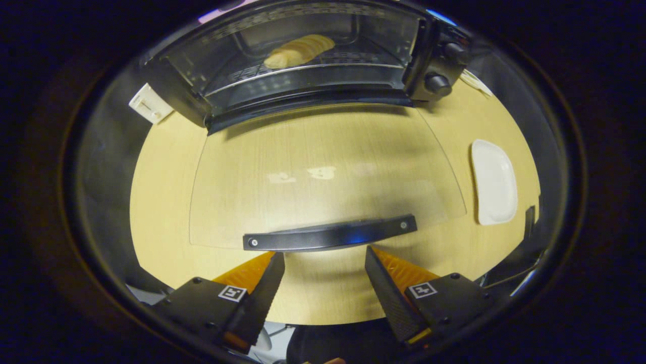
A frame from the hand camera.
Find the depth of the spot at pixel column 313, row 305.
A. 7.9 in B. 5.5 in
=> B
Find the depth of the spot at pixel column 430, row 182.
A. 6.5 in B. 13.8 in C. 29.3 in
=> A
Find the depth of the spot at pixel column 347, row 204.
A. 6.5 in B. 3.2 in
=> A
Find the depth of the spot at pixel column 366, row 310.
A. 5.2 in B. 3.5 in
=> A
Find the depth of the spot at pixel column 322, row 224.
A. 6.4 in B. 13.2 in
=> A
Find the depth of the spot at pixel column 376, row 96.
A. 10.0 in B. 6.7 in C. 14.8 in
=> B
